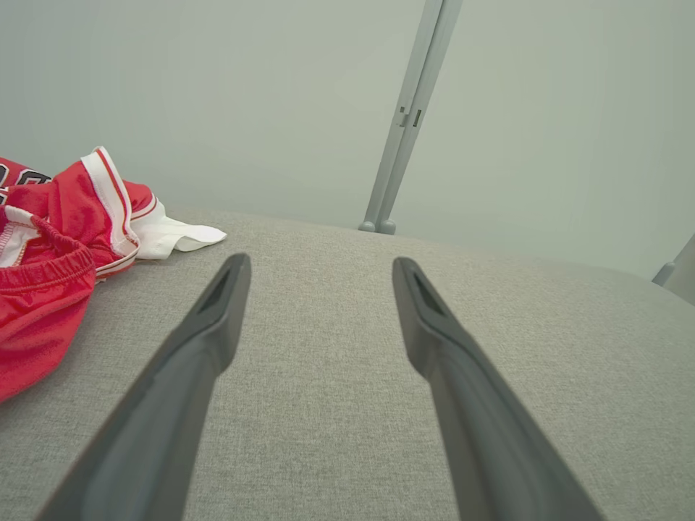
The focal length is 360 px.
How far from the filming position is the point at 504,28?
2.163 feet

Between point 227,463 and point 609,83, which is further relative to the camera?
point 609,83

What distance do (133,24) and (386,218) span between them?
1.991 ft

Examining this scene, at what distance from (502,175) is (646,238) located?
52.2 cm

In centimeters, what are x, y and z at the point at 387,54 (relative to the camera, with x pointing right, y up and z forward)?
(7.2, 37.1, 63.5)

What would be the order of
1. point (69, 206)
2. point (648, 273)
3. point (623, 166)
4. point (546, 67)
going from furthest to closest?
point (648, 273) > point (623, 166) > point (546, 67) > point (69, 206)

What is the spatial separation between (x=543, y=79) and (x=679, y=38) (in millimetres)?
295

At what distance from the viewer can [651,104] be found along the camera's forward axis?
0.80 metres

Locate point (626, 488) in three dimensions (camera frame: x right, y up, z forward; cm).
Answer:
(18.5, -15.2, 24.8)

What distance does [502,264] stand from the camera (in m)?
0.51

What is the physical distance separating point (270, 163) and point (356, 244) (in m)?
0.35

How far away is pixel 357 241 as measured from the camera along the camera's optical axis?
0.46 meters

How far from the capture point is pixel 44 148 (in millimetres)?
595

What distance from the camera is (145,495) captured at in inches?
1.97

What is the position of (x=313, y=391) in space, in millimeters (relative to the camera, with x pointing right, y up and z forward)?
(-24, -89, 243)

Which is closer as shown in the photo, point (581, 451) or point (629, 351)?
point (581, 451)

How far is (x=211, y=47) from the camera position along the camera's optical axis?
569 millimetres

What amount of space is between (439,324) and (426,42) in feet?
2.30

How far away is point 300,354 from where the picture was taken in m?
0.27

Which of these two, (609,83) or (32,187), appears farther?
(609,83)

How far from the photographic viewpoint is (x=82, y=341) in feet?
0.74

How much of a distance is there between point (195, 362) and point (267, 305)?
237 mm

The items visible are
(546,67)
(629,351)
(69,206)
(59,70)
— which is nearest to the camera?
(69,206)
